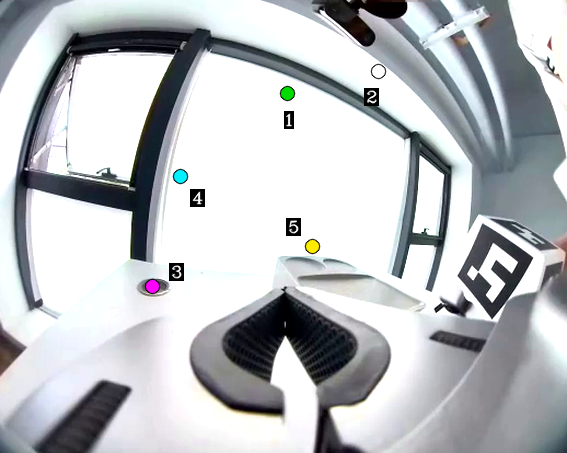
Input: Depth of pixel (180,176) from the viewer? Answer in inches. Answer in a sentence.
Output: Looking through the camera, pixel (180,176) is about 25.0 inches away.
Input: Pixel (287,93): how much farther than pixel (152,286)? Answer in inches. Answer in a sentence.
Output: The depth of pixel (287,93) exceeds that of pixel (152,286) by 18.1 inches.
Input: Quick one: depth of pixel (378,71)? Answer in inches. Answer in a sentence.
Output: The distance from the camera to pixel (378,71) is 22.8 inches.
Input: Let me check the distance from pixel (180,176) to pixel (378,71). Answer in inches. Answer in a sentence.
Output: The estimated distance from pixel (378,71) to pixel (180,176) is 44.6 inches.
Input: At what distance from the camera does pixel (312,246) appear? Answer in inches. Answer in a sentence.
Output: The z-distance from the camera to pixel (312,246) is 36.3 inches.
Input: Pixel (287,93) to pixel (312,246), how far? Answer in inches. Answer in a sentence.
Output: The distance from pixel (287,93) to pixel (312,246) is 34.1 inches.
